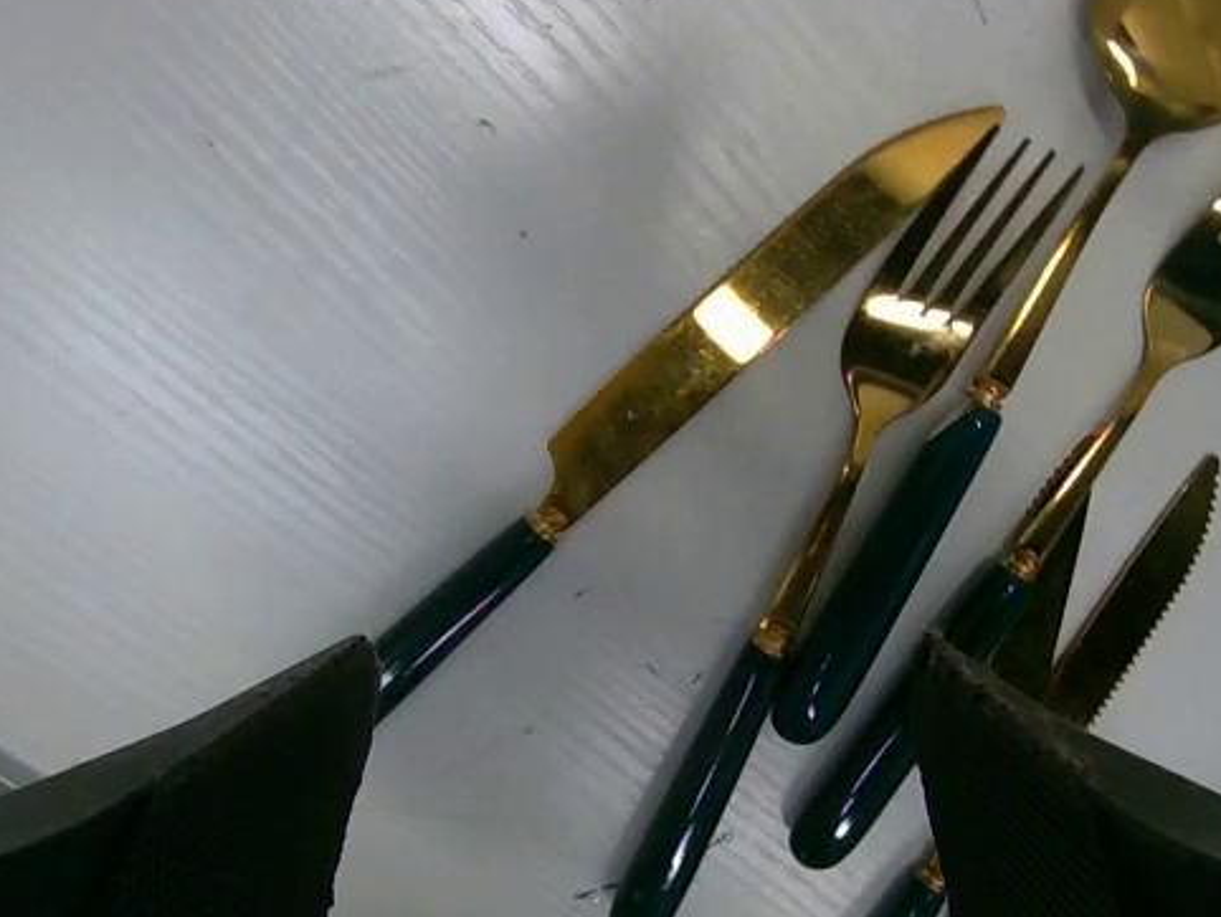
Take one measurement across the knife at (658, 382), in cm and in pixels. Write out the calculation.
True span ≈ 1.6 cm
Endpoints: (633, 356), (691, 416)
Apparent span = √((691 - 633)² + (416 - 356)²) = 83 px
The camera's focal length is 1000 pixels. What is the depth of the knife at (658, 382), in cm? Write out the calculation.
Depth = focal length × true span / apparent span = 1000 × 1.6 / 83 = 19.3 cm
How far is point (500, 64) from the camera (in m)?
0.172
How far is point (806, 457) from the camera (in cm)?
20.1
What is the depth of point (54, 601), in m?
0.202
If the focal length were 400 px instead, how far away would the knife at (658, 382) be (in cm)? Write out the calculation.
Depth = focal length × true span / apparent span = 400 × 1.6 / 83 = 7.7 cm
